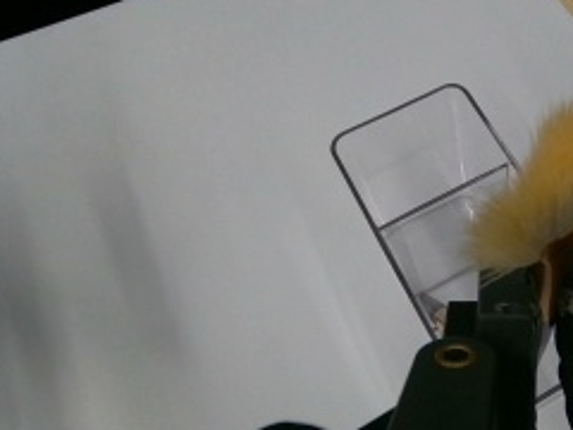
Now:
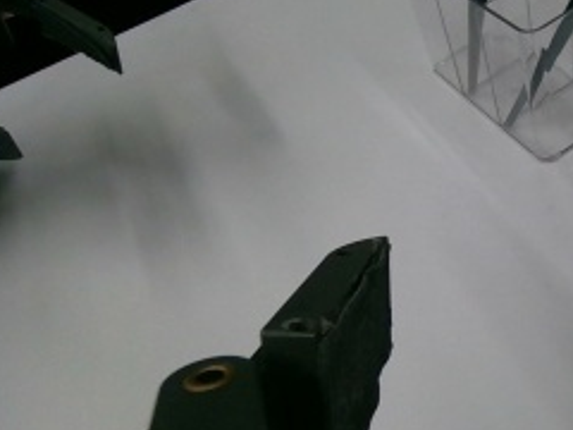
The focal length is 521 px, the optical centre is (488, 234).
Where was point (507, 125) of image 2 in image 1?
hidden
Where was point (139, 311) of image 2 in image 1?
out of view
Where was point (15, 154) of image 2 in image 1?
moved
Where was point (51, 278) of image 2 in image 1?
out of view
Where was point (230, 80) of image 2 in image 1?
[127, 173]
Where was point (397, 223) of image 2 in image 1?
out of view
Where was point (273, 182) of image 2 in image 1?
[164, 370]
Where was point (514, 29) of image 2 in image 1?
hidden
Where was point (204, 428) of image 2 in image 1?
on the gripper
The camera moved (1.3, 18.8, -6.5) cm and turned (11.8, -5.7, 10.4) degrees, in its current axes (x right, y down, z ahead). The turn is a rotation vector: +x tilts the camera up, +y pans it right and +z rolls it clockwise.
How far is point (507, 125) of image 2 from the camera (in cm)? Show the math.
Match in image 1: hidden, so can't triangulate
Estimated depth ≈ 30.8 cm
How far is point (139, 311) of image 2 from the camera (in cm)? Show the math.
Match in image 1: out of view, so can't triangulate
Estimated depth ≈ 29.2 cm
